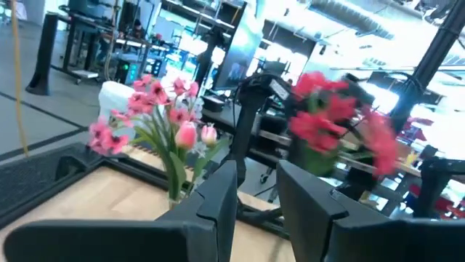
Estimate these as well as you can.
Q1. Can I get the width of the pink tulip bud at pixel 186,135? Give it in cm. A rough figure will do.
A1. Roughly 3 cm.

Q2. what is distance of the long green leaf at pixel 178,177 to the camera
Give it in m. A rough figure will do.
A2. It's 0.42 m away.

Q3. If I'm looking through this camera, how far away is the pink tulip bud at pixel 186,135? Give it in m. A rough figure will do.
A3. The pink tulip bud at pixel 186,135 sits about 0.35 m away.

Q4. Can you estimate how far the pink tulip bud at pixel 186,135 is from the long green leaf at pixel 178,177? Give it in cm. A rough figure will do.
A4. They're about 10 cm apart.

